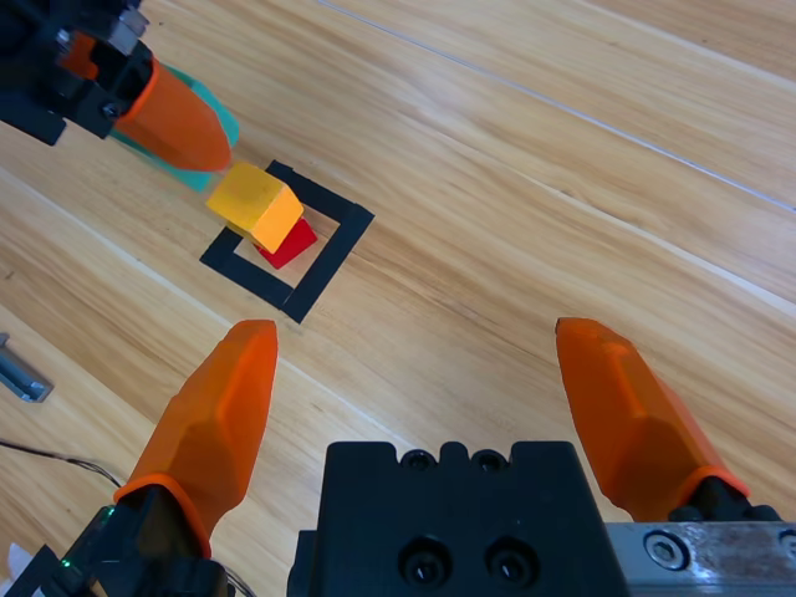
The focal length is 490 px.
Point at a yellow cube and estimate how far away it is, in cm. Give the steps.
Pixel: (261, 208)
Edges: (223, 180), (290, 229)
Size in the image = √((290 - 223)² + (229 - 180)²) = 83 px
Physical size ≈ 5.2 cm
Distance from the camera = focal length · physical size / size in the image = 490 · 5.2 / 83 = 30.7 cm
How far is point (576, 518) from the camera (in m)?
0.070
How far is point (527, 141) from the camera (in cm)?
38.3
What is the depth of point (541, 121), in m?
0.387
